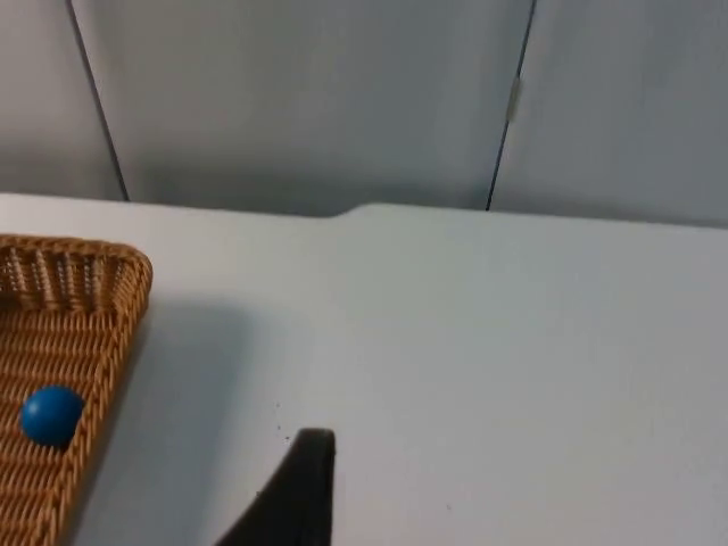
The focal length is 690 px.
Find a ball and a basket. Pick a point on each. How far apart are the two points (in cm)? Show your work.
Ball: at (51, 413), depth ≈ 49.2 cm
Basket: at (79, 307), depth ≈ 60.0 cm
Offset in the image plane ≈ 7.6 cm
Depth offset = 60.0 − 49.2 = 10.8 cm
Straight-line distance = √(offset in the image plane² + depth offset²) = √(7.6² + 10.8²) = 13.2 cm
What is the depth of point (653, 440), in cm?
54.5
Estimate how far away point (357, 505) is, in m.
0.503
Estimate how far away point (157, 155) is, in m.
0.733
